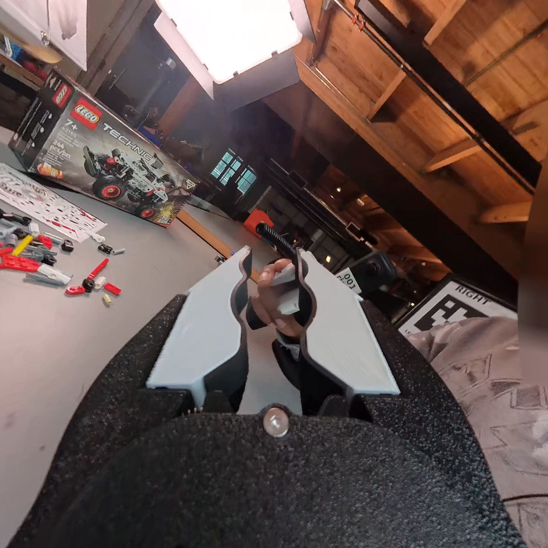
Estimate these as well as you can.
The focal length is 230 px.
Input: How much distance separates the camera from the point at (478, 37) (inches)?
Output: around 83.9 in
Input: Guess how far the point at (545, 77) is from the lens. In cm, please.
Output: around 205.0 cm
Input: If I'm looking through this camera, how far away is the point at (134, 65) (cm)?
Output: around 350.5 cm
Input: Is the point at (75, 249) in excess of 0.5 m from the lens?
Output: no
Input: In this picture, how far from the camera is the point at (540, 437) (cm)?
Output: around 19.2 cm
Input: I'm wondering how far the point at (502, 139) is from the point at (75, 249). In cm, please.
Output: around 353.1 cm
